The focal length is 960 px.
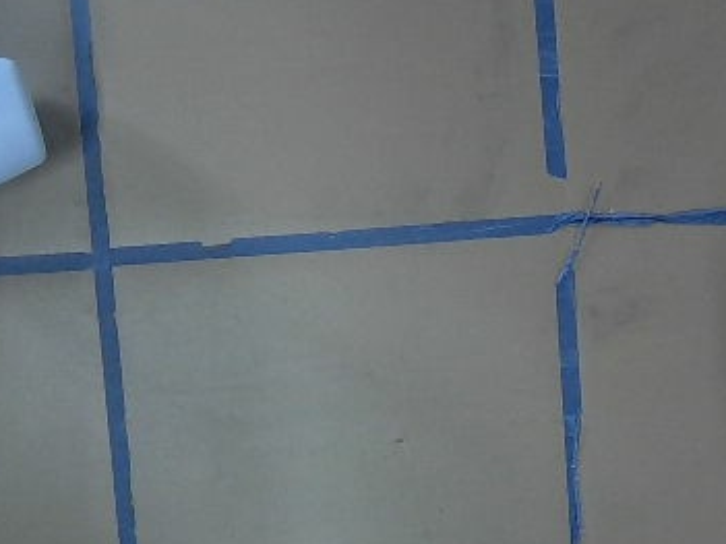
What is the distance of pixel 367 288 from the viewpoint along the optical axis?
506mm

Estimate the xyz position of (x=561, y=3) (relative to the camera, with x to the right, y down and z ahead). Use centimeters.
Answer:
(10.1, -13.7, 48.1)

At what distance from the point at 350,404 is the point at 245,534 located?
0.09 meters

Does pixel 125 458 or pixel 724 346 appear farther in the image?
pixel 125 458

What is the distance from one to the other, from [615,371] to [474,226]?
0.345 feet

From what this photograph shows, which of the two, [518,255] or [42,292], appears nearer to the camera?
[518,255]

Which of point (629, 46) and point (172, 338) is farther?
point (172, 338)

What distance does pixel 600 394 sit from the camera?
493 mm

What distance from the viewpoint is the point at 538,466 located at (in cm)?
50.0

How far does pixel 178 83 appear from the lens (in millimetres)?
512

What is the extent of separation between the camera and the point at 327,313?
0.51 m

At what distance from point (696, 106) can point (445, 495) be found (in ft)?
0.79

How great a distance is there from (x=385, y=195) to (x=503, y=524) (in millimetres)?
184

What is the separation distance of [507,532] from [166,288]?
22.2cm

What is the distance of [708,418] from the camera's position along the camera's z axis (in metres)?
0.49

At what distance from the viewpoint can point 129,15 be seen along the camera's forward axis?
1.684 feet

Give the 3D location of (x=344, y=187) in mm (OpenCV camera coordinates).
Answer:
(-9, -44, 504)

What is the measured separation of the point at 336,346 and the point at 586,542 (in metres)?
0.17

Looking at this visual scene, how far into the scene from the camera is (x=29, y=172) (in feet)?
1.73

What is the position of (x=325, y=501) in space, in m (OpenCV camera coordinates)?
(-0.019, 0.122, 0.518)

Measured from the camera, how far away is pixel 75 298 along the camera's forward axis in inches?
20.81
